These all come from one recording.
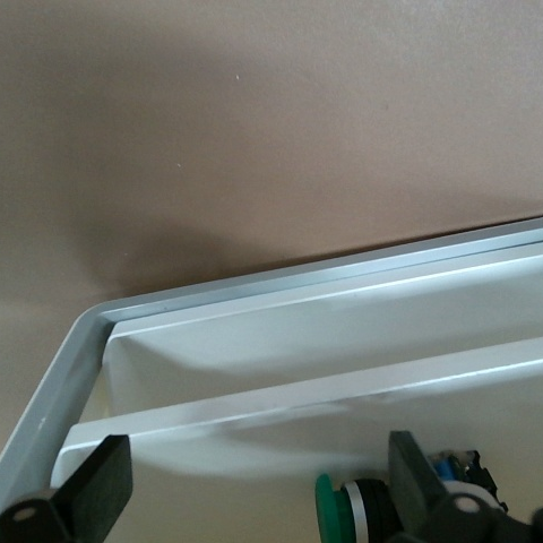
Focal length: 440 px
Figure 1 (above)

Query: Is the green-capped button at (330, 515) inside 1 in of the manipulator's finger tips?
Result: No.
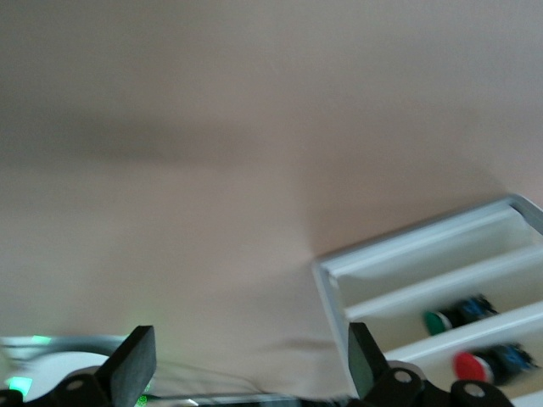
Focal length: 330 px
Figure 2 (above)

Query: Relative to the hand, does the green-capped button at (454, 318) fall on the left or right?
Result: right
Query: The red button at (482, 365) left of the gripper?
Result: No.
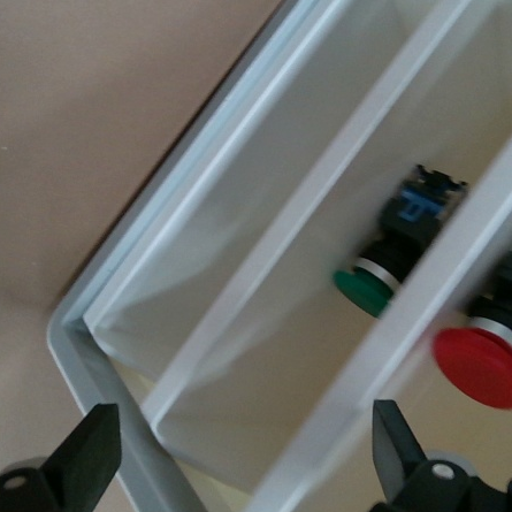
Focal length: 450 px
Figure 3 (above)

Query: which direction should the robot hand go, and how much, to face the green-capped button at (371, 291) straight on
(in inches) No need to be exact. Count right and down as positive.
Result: +2, -1
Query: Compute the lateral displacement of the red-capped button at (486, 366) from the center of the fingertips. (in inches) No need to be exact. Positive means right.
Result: +4
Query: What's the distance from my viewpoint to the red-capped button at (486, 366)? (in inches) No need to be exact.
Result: 7
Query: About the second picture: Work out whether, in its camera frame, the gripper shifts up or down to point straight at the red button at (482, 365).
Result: down
